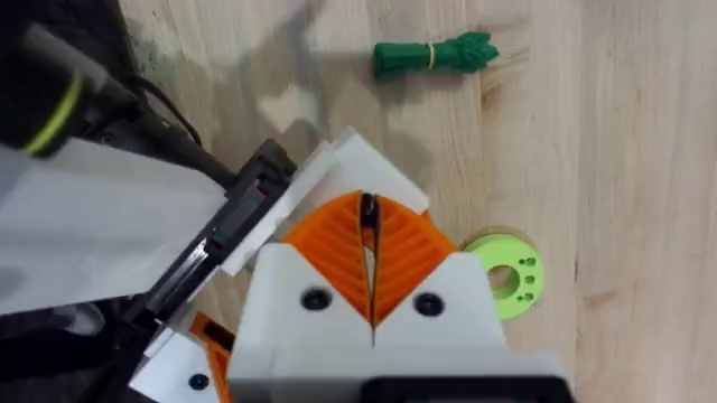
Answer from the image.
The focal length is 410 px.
Input: Less than 20 centimetres between the lens and pixel <177, 90>? Return a boolean.
Output: False
Input: Am I right that pixel <468, 272> is closer to the camera than pixel <403, 26>, or not? Return a boolean.
Output: True
Input: please estimate depth for pixel <606, 174>
A rough figure will do.
Output: Around 39 centimetres.
